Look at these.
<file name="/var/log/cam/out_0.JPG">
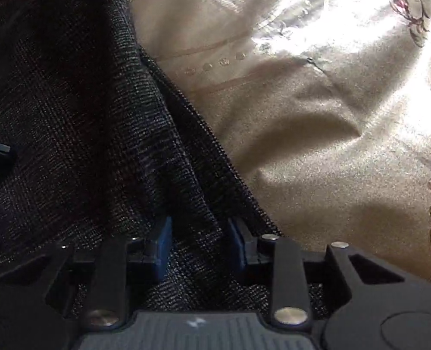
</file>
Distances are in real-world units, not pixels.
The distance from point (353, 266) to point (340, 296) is 14 mm.
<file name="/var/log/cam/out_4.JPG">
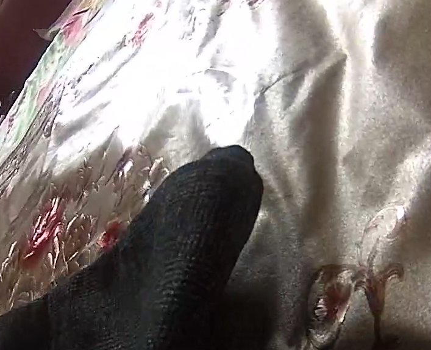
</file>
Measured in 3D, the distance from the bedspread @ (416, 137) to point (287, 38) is 142 mm.
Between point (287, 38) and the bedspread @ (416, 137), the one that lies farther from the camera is point (287, 38).
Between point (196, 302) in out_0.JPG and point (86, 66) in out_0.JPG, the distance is 144 mm.
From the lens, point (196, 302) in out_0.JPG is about 130 mm away.
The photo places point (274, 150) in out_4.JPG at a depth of 234 mm.
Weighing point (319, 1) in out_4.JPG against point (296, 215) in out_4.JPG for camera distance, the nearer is point (296, 215) in out_4.JPG.
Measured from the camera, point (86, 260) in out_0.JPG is 82 mm away.
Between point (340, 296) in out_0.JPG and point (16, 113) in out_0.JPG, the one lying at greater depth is point (16, 113) in out_0.JPG.
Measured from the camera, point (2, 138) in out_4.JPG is 1201 mm away.
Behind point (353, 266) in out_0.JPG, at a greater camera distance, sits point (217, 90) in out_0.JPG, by 99 mm.
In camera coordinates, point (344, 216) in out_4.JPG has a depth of 179 mm.
